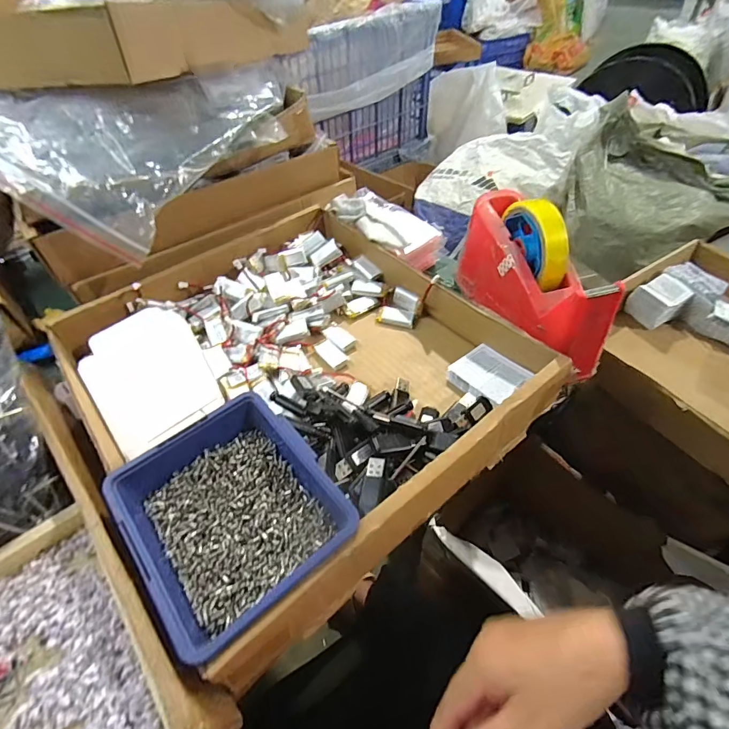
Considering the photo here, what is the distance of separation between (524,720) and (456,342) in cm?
30.6

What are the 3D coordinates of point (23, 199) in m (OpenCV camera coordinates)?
(-0.313, -0.152, 0.381)

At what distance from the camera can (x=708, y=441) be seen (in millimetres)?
483

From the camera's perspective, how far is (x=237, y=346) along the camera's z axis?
435 mm

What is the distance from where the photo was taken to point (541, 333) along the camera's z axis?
38.0cm

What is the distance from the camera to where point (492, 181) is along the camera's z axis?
113.0cm

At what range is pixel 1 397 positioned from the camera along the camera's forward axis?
0.306 m

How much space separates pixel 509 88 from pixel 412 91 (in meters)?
0.850

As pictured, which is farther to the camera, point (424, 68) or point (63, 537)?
point (424, 68)

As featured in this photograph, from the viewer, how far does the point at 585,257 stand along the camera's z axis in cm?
110.3

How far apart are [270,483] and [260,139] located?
386 mm

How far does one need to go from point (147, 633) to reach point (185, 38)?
0.545 meters

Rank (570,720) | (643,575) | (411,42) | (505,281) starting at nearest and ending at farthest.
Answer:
(570,720) < (505,281) < (643,575) < (411,42)

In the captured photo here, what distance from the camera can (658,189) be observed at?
3.430 feet

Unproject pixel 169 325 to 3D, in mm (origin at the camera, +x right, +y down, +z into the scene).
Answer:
(-206, -41, 439)

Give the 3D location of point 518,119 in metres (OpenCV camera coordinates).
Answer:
(0.644, -1.024, 1.730)

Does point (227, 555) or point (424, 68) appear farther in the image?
point (424, 68)

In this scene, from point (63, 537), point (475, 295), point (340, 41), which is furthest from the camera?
point (340, 41)

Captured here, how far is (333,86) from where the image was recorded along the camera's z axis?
126.3 centimetres

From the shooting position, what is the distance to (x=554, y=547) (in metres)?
0.883

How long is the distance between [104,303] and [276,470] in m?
0.274

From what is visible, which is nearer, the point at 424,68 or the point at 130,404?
the point at 130,404

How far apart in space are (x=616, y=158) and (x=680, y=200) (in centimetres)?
20.3
